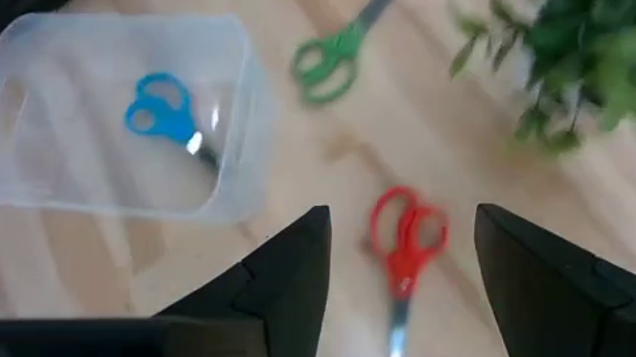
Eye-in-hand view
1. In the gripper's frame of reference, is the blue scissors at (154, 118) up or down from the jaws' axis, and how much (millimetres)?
45 millimetres down
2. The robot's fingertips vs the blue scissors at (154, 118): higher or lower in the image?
lower
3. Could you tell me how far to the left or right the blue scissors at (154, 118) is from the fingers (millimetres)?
198 millimetres left
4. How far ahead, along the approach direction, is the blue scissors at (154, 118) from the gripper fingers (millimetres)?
261 millimetres
